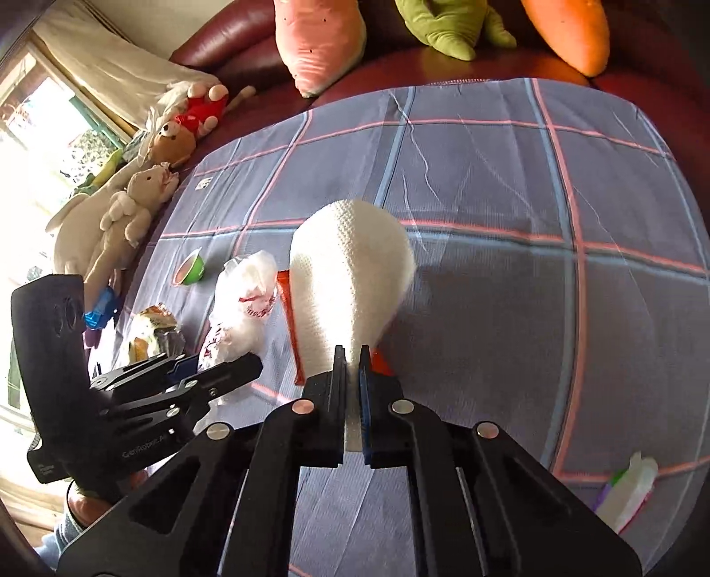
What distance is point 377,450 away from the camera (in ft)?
0.21

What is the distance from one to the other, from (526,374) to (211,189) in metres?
0.51

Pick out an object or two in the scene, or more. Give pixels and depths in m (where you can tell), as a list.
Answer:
- white paper towel (350, 275): 0.134 m
- small white-and-purple packet (630, 488)
- plaid-covered tabletop (532, 200): 0.176 m
- red-orange flat wrapper (290, 329)

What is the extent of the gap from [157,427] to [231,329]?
0.08 m

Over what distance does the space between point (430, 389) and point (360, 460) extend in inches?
2.68

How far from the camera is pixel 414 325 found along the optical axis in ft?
0.60

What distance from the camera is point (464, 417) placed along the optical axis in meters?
0.14

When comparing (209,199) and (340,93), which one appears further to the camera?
(340,93)

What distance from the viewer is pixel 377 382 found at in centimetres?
9.3

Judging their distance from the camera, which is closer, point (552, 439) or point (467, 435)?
point (467, 435)

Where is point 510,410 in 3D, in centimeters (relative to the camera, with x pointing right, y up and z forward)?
(9.7, -7.6, 13.3)

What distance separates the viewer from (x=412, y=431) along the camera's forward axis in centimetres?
6.7

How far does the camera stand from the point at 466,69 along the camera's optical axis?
35.3 cm

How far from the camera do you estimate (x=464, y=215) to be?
19.7cm

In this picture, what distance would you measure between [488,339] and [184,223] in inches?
18.94

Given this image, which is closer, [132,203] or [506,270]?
[506,270]

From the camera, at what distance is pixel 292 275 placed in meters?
0.16

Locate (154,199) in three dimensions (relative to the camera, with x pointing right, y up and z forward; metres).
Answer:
(-0.521, 0.229, 0.560)
